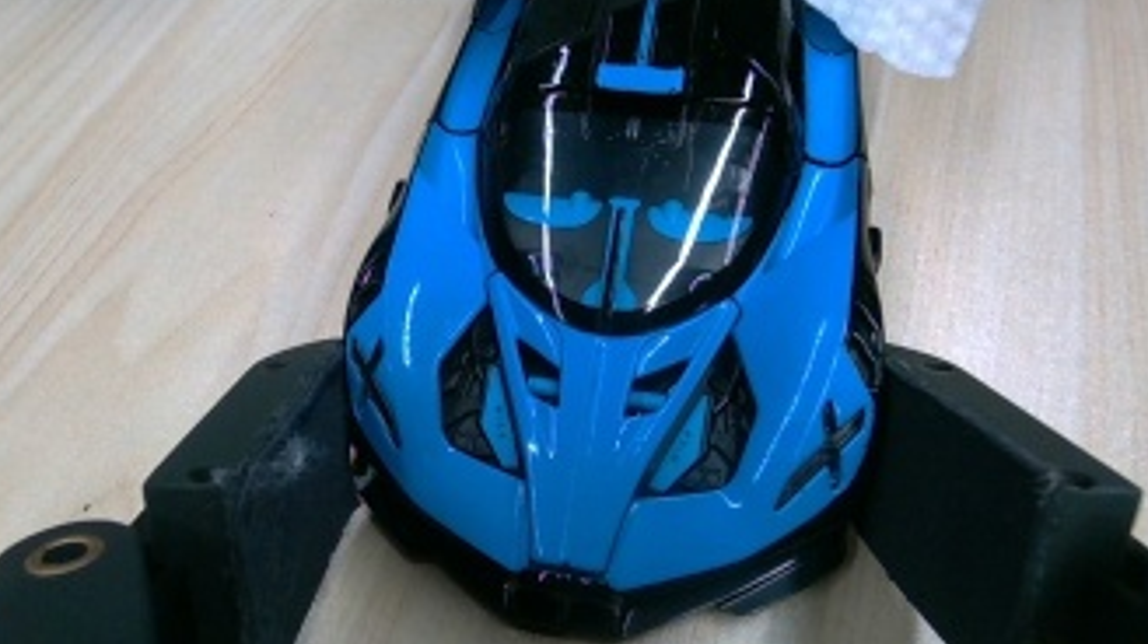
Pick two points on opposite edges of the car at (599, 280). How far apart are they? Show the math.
Real size ≈ 6.0 cm
Edges: (358, 280), (873, 280)
Apparent size = 873 - 358 = 515 px
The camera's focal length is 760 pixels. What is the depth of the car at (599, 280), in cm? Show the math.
Depth = focal length × real size / apparent size = 760 × 6.0 / 515 = 8.9 cm
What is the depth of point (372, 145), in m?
0.145
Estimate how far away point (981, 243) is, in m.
0.124
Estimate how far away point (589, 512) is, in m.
0.079
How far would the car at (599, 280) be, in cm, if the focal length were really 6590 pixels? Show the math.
Depth = focal length × real size / apparent size = 6590 × 6.0 / 515 = 76.8 cm
